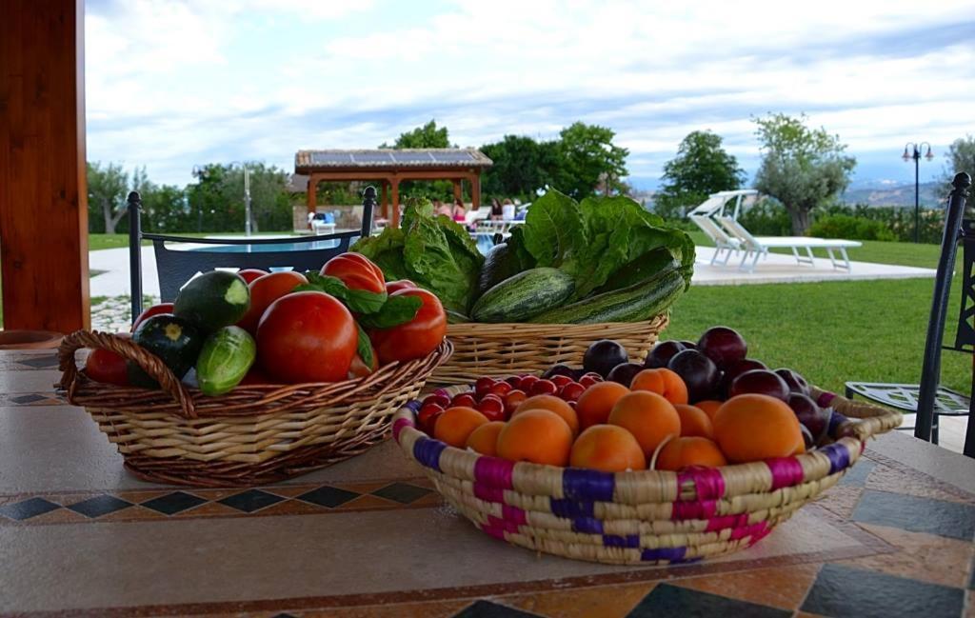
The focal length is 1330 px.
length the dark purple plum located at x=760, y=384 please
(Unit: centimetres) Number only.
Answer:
4.1
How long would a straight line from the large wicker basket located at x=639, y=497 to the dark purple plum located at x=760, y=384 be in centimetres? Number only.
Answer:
17.7
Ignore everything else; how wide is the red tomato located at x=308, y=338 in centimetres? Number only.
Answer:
7.8
